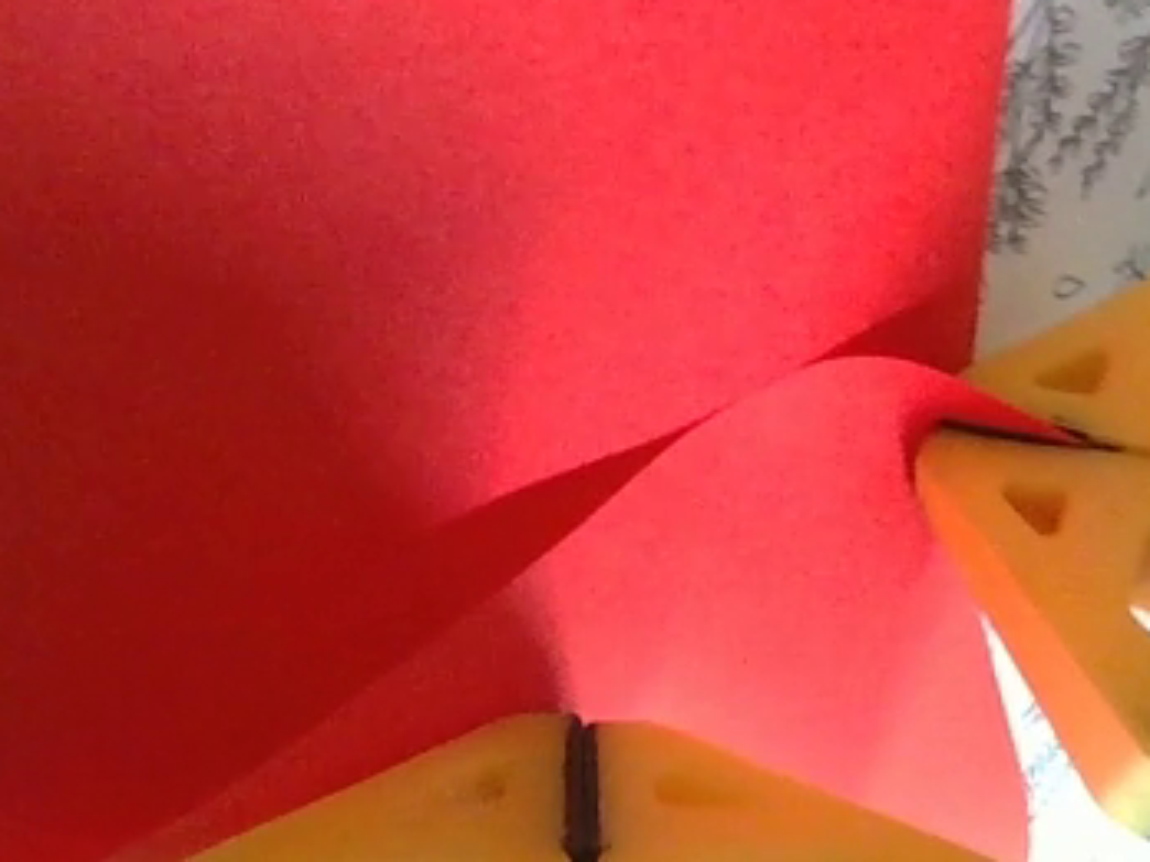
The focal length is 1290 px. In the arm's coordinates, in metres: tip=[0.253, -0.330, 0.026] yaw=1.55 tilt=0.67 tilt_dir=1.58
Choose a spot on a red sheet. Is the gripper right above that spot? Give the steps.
Red sheet: pixel (196, 51)
Going straight down, the gripper lands at: (509, 715)
Gap right in the picture ≈ -0.018 m
Gap up in the picture ≈ 0.055 m
Picture right, in the arm's axes = (cos(yaw), sin(yaw)) = (cos(1.55), sin(1.55)) = (0.021, 1.000)
Picture up, in the arm's axes = (-sin(yaw), cos(yaw)) = (-1.000, 0.021)
Move = gap right × picture right + gap up × picture up = -0.018 × (0.021, 1.000) + 0.055 × (-1.000, 0.021) = (-0.055, -0.017) m
Goal = tip + move = (0.253, -0.330) + (-0.055, -0.017) = (0.198, -0.347) m
Distance to move = √((-0.055)² + (-0.017)²) = 0.058 m
Lined up (within 0.02 m)? 0.058 ≥ 0.02, so no
